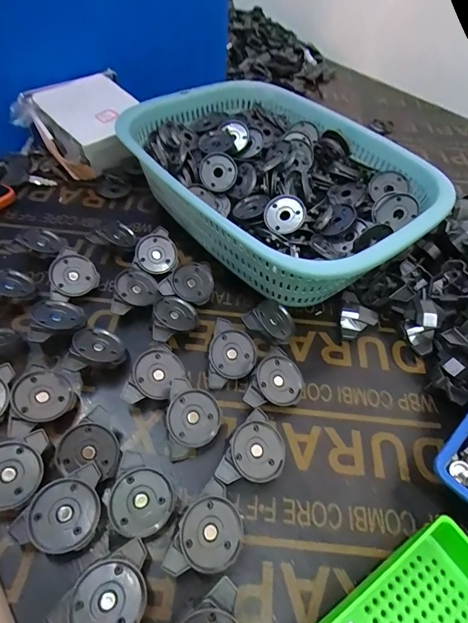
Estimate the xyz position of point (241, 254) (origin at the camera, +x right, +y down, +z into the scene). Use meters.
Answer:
(0.007, -0.053, 0.347)

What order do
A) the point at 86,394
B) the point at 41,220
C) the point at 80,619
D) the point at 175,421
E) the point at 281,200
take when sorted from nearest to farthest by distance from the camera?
the point at 80,619 → the point at 175,421 → the point at 86,394 → the point at 281,200 → the point at 41,220

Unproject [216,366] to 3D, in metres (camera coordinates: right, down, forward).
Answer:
(-0.015, 0.048, 0.322)

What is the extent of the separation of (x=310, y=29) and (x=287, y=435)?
0.975m

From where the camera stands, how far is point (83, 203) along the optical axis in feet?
1.590

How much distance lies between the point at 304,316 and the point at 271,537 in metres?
0.203

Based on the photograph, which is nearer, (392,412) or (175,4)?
(392,412)

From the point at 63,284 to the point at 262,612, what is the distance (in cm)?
31.9

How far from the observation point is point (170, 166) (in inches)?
16.99

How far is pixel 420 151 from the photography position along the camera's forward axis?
0.619 meters

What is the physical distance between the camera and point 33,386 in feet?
0.973

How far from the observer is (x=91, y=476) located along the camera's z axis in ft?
0.858

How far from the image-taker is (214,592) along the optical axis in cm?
21.3

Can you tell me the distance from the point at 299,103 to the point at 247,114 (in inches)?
2.67

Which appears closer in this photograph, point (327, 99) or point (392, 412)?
point (392, 412)

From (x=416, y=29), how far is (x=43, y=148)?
3.043 feet

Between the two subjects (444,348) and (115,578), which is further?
(444,348)

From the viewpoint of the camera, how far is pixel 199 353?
34.9 cm

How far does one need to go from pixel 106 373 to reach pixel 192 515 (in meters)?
0.144

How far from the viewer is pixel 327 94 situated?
740 mm

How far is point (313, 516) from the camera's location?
0.267 m

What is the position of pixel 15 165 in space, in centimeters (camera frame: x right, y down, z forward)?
(-29.3, -19.6, 50.5)

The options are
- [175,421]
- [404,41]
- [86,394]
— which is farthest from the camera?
[404,41]
